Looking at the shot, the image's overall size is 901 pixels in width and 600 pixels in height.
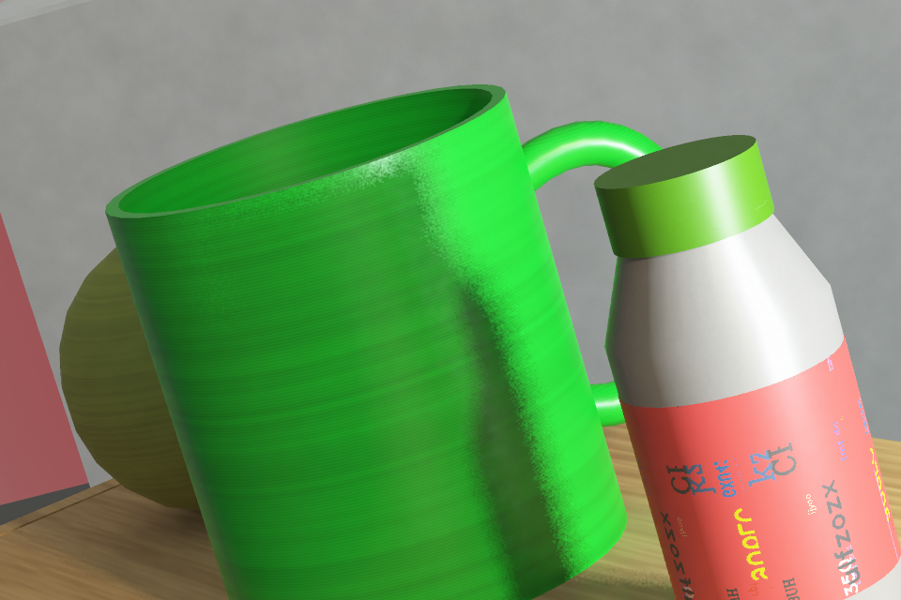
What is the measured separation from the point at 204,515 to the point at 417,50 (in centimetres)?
131.9

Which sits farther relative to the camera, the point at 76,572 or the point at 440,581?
the point at 76,572

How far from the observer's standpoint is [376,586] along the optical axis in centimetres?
60.8

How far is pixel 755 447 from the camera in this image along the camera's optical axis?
0.51m

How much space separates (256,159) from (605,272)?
1.30 m

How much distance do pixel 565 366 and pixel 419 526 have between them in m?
0.05

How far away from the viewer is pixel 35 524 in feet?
2.60

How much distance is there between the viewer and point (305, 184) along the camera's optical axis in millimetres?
588

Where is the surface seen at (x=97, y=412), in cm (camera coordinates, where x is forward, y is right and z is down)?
(72.3, -8.8, 2.8)

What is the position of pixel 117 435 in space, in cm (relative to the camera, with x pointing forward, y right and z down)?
(72.1, -8.3, 3.4)

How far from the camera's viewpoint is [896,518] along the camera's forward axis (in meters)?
0.60

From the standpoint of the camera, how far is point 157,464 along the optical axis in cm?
72.0

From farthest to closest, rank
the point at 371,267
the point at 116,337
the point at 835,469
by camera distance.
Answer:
the point at 116,337
the point at 371,267
the point at 835,469

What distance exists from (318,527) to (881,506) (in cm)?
13.4

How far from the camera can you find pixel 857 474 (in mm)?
518

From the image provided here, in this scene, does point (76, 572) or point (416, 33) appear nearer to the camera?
point (76, 572)

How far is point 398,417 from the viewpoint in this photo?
23.60 inches
